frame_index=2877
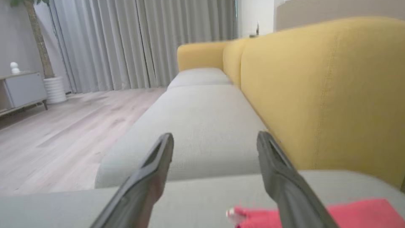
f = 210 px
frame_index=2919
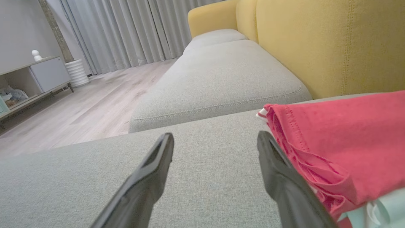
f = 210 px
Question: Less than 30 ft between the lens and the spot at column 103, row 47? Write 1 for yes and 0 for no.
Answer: 1

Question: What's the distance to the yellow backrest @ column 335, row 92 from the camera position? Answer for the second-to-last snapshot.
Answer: 1.5 ft.

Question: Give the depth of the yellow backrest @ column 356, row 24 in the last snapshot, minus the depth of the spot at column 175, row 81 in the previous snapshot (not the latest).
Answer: -4.9 ft.

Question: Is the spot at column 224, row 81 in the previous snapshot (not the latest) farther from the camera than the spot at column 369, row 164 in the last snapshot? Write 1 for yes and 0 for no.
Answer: 1

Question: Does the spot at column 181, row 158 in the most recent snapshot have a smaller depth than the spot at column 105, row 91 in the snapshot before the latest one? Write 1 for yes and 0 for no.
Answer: 1

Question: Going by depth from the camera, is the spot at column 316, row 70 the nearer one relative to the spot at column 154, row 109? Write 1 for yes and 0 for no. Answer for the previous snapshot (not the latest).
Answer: 1

